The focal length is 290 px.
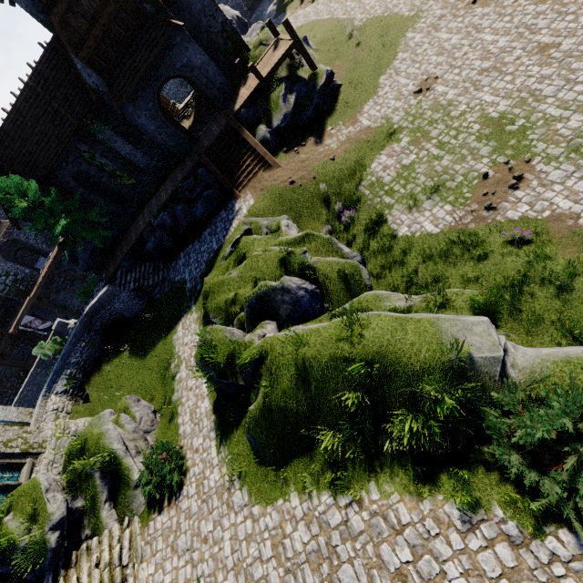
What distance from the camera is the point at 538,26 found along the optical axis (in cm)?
1206

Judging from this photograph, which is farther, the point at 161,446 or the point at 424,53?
the point at 424,53

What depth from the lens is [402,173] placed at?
531 inches

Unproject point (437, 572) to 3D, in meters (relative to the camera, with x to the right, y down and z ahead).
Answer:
(2.74, 5.26, 5.45)

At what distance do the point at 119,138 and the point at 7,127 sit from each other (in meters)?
7.03

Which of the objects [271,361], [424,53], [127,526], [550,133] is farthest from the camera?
[424,53]

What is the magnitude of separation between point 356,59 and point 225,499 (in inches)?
1006

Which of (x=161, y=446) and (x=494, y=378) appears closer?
(x=494, y=378)

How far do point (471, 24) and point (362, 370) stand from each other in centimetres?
1847

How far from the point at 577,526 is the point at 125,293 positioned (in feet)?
72.9

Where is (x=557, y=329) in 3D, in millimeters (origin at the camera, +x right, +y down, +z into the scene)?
(6795, 964, 7434)

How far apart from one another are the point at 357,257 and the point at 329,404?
6.71 metres

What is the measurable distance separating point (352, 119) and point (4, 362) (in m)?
41.1

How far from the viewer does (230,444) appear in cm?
1004

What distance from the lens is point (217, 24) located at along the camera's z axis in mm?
19984

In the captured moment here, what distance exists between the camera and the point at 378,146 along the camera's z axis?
15.2 meters

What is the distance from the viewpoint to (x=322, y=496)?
7.21 m

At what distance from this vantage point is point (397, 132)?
1473 cm

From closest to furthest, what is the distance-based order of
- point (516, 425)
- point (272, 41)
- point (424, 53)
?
point (516, 425) → point (424, 53) → point (272, 41)

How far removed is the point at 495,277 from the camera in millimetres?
9023

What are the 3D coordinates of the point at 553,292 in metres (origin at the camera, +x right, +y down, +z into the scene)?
(7.14, 0.04, 7.95)

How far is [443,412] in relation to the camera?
6.43 metres

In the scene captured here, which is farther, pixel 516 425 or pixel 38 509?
pixel 38 509
